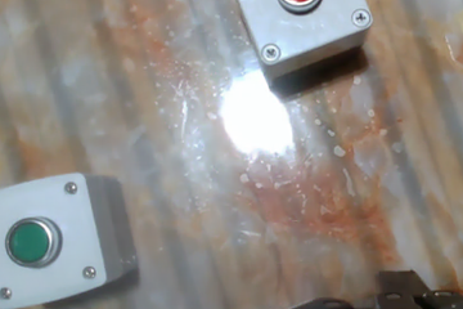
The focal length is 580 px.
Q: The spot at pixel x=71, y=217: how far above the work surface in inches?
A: 2.9 inches.
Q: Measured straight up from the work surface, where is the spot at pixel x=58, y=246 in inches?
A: 3.1 inches.
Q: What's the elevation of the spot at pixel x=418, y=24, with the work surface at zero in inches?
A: 0.0 inches.
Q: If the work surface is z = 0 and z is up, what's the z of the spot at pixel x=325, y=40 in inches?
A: 3.3 inches.
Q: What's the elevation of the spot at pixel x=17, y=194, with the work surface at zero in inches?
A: 3.0 inches.
